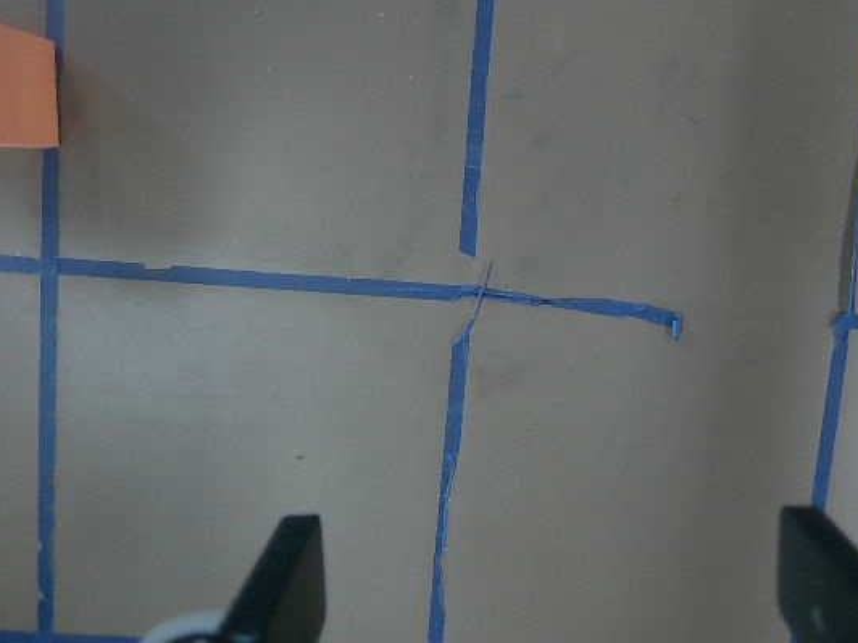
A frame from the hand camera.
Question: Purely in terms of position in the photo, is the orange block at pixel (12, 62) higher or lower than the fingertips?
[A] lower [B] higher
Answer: B

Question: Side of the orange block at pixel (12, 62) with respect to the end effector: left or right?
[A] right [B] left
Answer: B

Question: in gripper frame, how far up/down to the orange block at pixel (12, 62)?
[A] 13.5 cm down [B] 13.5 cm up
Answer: B

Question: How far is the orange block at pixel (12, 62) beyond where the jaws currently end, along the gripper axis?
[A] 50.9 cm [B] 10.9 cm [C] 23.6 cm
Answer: C

